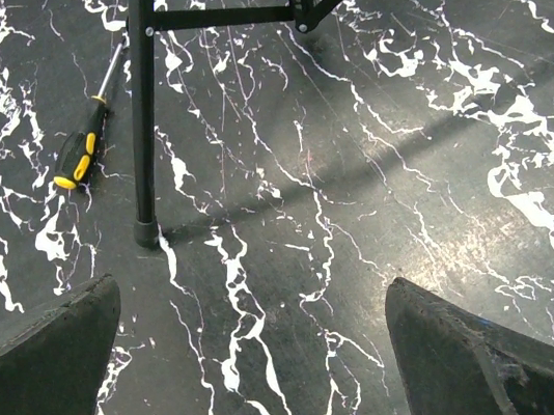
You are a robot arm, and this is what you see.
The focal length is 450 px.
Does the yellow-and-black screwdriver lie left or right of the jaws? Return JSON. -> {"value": "left"}
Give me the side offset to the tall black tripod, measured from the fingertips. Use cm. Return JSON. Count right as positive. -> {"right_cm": 3.6}
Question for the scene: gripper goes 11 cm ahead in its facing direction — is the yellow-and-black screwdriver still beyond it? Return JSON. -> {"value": true}
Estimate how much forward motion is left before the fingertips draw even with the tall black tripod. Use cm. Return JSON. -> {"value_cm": 25.3}
